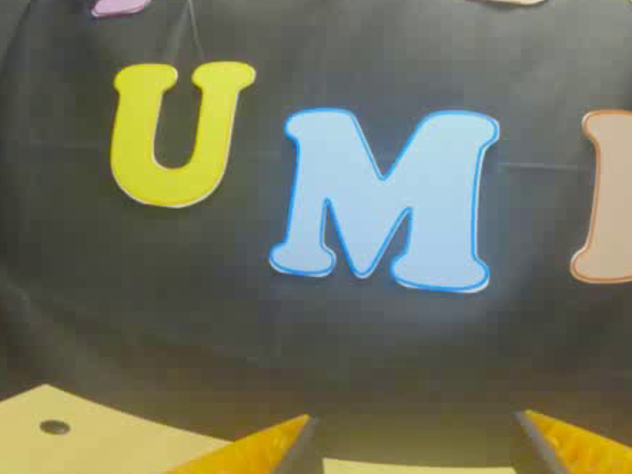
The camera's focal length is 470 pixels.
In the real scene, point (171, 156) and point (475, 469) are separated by 29 in, point to point.
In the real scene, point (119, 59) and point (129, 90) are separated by 4 in, point to point.
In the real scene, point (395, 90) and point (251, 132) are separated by 10 in, point to point.
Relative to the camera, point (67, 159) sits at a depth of 32 in.
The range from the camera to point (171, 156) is 30 in.
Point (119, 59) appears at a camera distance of 32 in.
